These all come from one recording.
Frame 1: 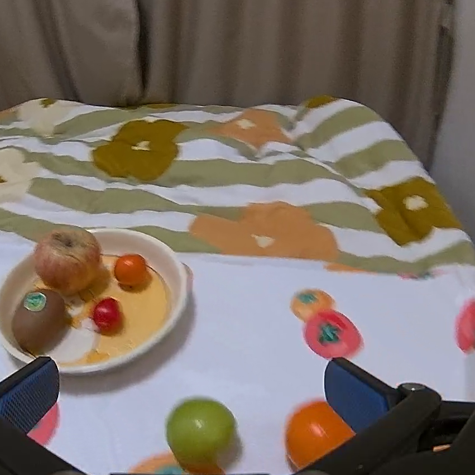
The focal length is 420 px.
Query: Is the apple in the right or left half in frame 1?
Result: left
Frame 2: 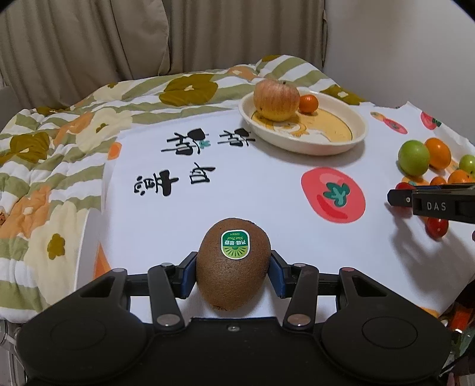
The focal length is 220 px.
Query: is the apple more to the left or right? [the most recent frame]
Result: right
